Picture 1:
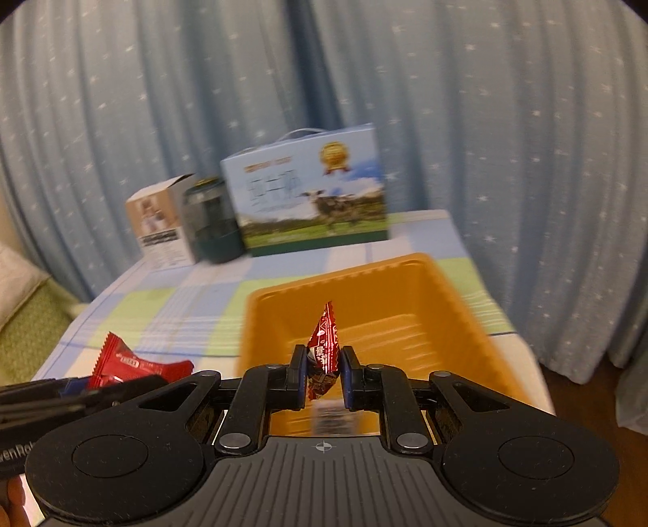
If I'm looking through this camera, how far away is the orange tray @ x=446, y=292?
0.284 m.

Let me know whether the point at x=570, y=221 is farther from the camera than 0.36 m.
Yes.

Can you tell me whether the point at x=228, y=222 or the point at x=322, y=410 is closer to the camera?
The point at x=322, y=410.

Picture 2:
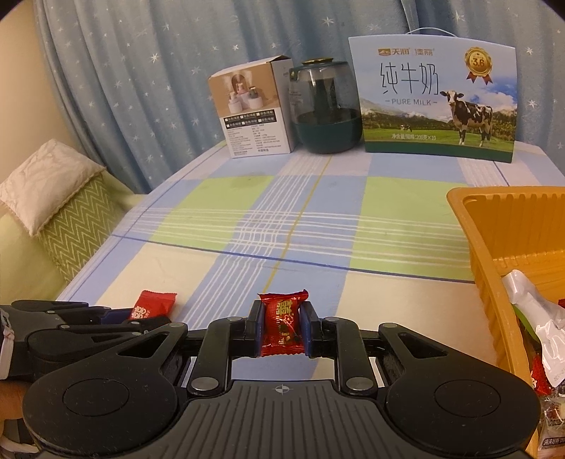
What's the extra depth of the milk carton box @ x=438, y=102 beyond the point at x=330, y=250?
0.044 m.

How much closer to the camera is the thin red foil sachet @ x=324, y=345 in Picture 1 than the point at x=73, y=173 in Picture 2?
0.680 m.

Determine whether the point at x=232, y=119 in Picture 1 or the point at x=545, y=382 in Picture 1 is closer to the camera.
The point at x=232, y=119 in Picture 1.

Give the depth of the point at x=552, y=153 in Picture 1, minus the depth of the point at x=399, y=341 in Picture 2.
0.522 m.

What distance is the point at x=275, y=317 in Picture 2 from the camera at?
0.133 m.

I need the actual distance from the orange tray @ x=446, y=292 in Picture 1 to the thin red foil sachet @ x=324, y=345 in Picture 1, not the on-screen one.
0.202 m.

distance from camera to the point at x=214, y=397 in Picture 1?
0.082 m.

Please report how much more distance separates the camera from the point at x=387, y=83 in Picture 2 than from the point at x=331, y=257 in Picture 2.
0.069 m.

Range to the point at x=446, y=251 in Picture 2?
0.227 m.

